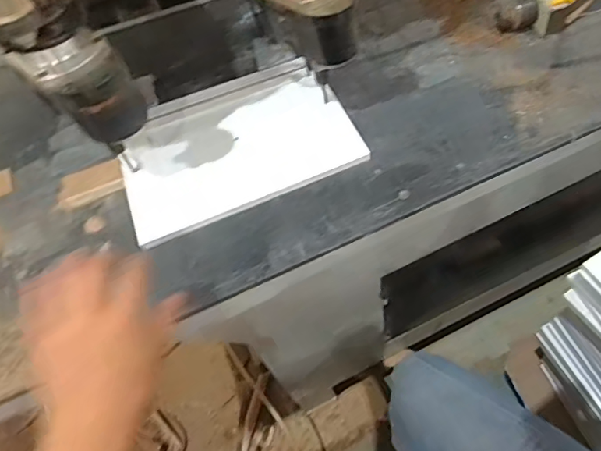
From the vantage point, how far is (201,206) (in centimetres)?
61.5

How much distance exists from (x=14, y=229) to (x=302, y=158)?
34.8 centimetres

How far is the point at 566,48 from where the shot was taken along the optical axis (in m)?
0.66

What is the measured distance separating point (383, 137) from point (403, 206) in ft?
0.34

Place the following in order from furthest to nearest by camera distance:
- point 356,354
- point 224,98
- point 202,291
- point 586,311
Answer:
point 356,354 > point 224,98 > point 586,311 > point 202,291

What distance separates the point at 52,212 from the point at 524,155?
583 mm

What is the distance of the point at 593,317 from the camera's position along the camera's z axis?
0.60 meters

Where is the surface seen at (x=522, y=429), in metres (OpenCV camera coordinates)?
(0.281, 0.258, 0.583)

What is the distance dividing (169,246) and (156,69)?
1.387 ft

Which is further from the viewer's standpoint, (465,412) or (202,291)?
(465,412)

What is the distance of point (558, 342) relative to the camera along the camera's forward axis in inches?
29.94

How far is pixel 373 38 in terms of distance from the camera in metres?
0.74

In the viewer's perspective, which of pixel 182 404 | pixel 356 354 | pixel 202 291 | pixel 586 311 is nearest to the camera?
pixel 202 291

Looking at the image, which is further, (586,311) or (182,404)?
(182,404)

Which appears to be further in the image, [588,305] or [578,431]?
[578,431]

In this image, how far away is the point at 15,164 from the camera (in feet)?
2.37

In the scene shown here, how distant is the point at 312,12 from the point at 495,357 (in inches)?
38.82

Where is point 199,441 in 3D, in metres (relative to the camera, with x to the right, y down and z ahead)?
(-0.227, 0.512, 1.238)

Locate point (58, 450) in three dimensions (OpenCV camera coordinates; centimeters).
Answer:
(-15.2, 14.5, 35.3)

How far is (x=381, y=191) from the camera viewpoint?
58.5cm

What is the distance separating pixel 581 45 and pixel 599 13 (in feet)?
0.25

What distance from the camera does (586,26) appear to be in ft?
2.22

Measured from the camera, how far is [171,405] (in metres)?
1.28
